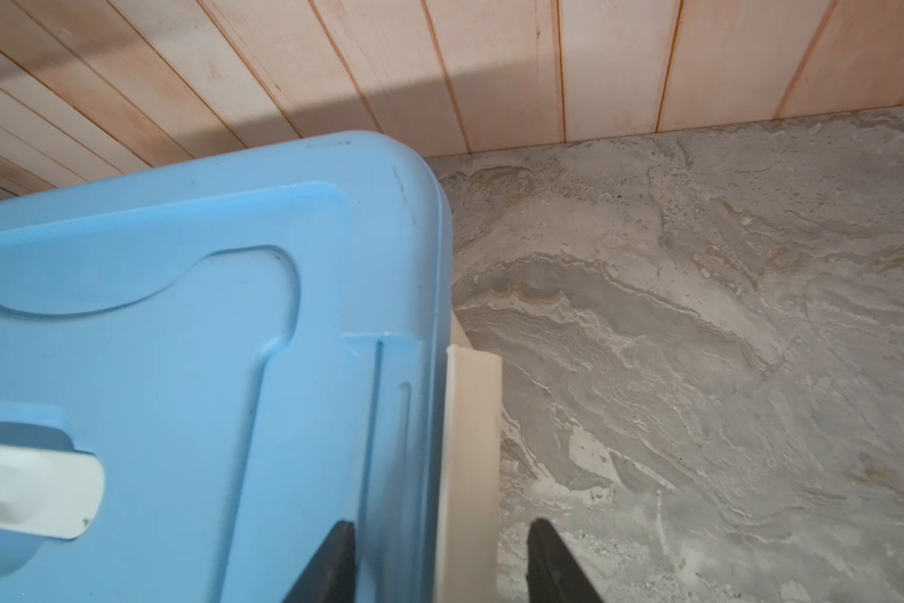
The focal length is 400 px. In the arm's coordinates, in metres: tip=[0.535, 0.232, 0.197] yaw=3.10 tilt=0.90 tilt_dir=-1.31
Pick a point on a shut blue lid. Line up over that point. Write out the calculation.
Shut blue lid: pixel (138, 364)
Going straight down, the gripper lands at: (434, 542)
Offset right in the image ≈ -0.105 m
Offset up in the image ≈ 0.049 m
Image right, in the arm's axes = (cos(yaw), sin(yaw)) = (cos(3.10), sin(3.10)) = (-0.999, 0.042)
Image up, in the arm's axes = (-sin(yaw), cos(yaw)) = (-0.042, -0.999)
Move = offset right × image right + offset up × image up = -0.105 × (-0.999, 0.042) + 0.049 × (-0.042, -0.999) = (0.103, -0.053) m
New position = tip + move = (0.535, 0.232) + (0.103, -0.053) = (0.638, 0.179) m
Distance to move = √(0.103² + (-0.053)²) = 0.116 m
Lined up already (within 0.02 m)? 0.116 ≥ 0.02, so no
